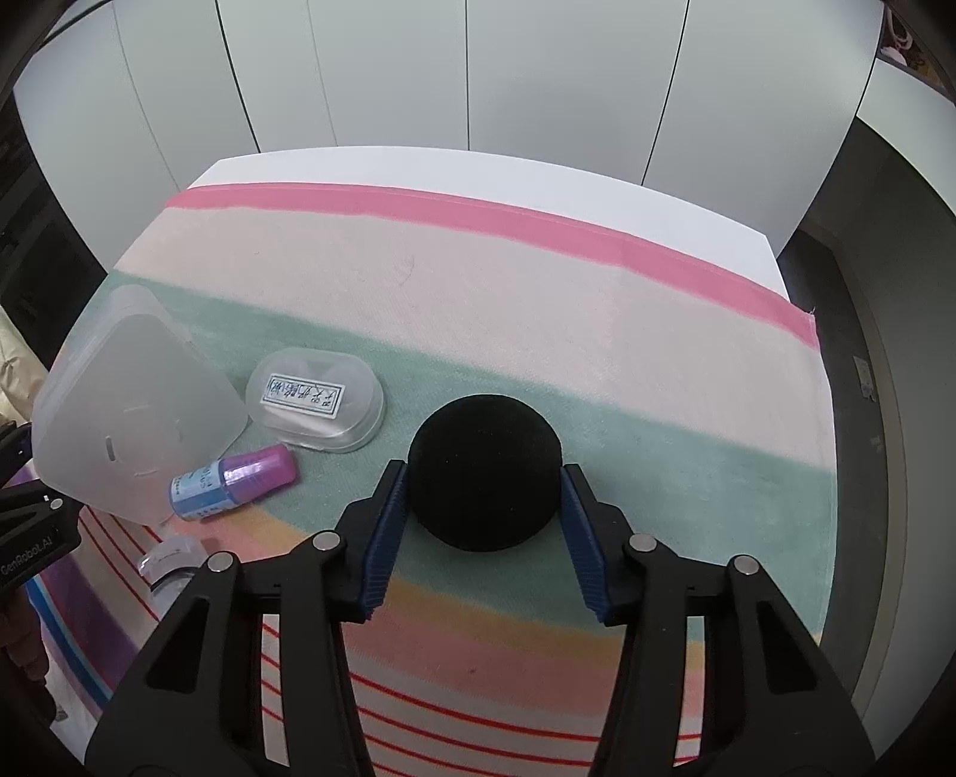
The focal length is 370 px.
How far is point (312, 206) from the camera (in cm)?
21.0
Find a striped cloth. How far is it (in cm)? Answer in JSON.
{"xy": [679, 379], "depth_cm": 14.7}
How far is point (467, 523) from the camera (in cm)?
11.0
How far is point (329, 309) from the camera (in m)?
0.165
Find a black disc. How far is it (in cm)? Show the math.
Pixel: (483, 459)
Opposite edges: (484, 394), (484, 551)
Size in the image = 551 - 394 = 157 px
Real size: about 5.2 cm
Depth = focal length * real size / size in the image = 370 * 5.2 / 157 = 12.3 cm
